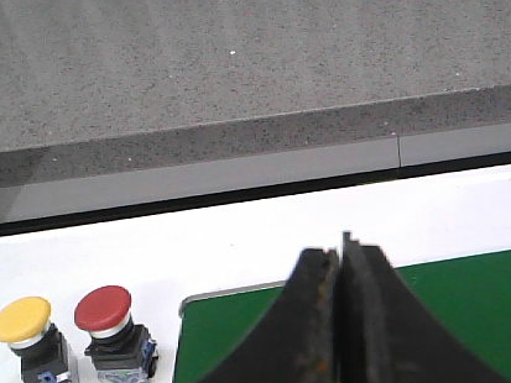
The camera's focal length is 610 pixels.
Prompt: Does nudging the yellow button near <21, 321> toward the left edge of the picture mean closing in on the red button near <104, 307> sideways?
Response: no

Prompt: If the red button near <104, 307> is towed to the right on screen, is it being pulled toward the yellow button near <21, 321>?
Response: no

